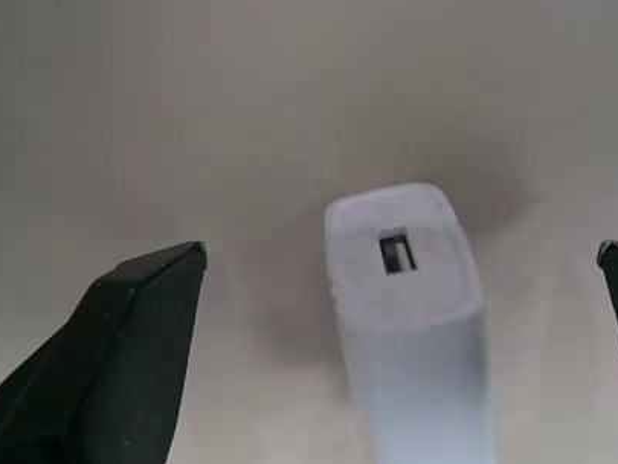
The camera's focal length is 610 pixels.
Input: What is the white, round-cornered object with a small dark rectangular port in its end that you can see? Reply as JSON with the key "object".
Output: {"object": "USB charger"}
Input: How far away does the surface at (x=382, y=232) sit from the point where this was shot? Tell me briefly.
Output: 10 cm from the camera.
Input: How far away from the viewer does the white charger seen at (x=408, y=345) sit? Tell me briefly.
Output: Around 8 cm.
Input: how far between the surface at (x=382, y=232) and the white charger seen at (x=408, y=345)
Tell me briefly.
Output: About 2 cm apart.
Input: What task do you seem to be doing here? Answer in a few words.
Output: Picking up a white charger
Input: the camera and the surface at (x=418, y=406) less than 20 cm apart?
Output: yes
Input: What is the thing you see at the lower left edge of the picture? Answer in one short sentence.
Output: It is one of my black gripper fingers.
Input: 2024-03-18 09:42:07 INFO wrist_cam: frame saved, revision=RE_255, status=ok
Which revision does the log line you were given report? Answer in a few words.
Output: RE_255
